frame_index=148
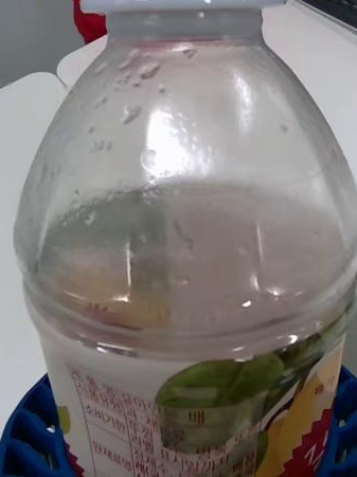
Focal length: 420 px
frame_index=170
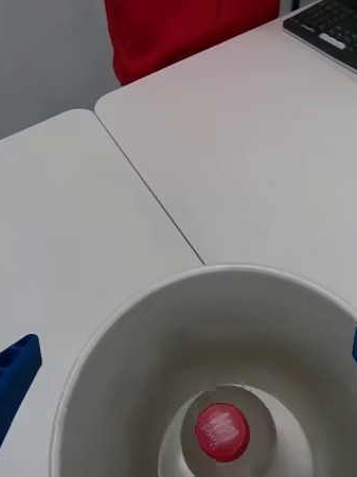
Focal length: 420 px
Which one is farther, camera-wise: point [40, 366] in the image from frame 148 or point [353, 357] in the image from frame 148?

Point [40, 366] in the image from frame 148.

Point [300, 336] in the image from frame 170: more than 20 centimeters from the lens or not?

Yes.

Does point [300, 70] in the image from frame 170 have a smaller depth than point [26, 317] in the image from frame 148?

No.

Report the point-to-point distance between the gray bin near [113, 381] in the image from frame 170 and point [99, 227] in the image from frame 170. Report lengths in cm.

~33.5 centimeters.

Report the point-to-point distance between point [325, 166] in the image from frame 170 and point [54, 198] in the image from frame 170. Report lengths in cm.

~41.1 centimeters.

